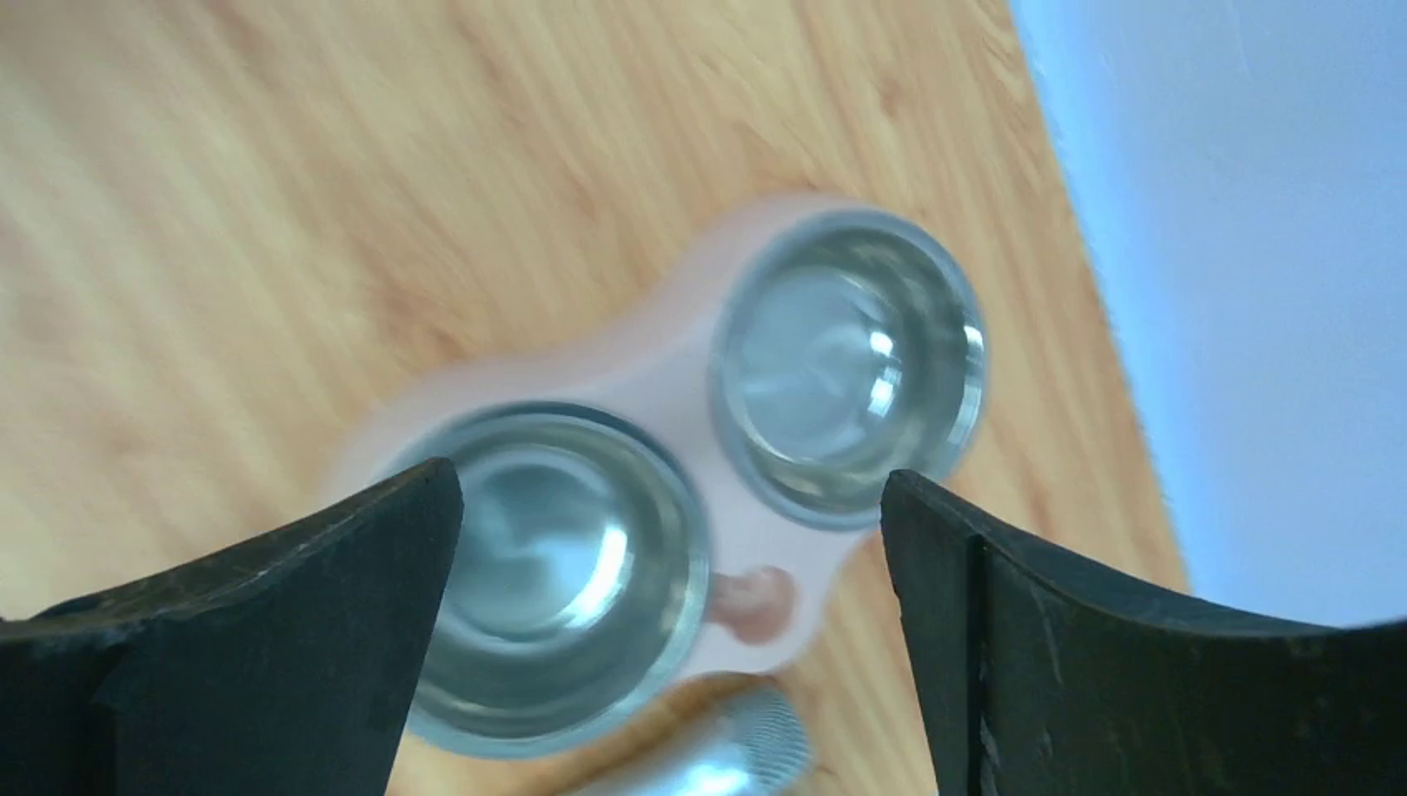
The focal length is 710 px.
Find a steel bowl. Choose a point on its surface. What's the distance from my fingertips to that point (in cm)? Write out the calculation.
Where the fingertips would meet: at (667, 480), depth ≈ 14.9 cm
Steel bowl: at (569, 621), depth ≈ 30.1 cm
Forward = object depth - fingertip depth = 30.1 - 14.9 = 15.2 cm
Right of the fingertips ≈ -4.8 cm
Down from the fingertips ≈ 7.8 cm
Total distance = √(forward² + right² + down²) = √(15.2² + (-4.8)² + 7.8²) = 17.7 cm
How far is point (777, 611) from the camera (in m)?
0.30
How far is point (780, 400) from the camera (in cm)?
32.5
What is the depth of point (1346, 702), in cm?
4.6
